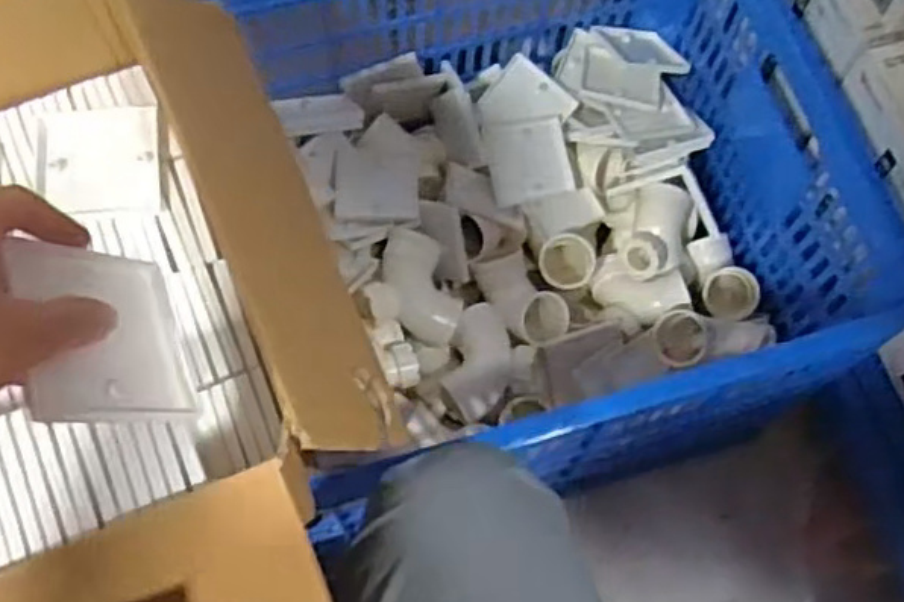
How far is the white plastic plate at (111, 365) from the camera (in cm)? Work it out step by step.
Endpoints: (22, 391), (194, 391)
True span ≈ 7.8 cm
Span in the image = 194 - 22 = 172 px
Focal length ≈ 930 px
Distance from the camera = focal length · true span / span in the image = 930 · 7.8 / 172 = 42.2 cm
